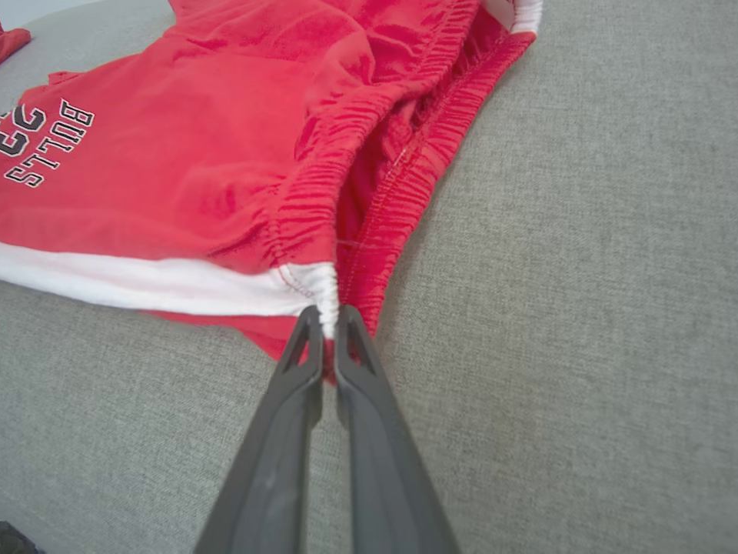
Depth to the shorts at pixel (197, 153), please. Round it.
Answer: About 17 cm.
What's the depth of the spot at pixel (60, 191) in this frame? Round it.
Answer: It's about 18 cm away.
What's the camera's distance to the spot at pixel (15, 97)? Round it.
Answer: Approximately 26 cm.
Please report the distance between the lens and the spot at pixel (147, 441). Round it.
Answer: It's about 13 cm away.
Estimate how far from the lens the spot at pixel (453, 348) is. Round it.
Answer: About 12 cm.
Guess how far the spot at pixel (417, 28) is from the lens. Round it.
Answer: Its depth is about 17 cm.
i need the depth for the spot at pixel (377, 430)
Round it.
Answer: Around 6 cm.
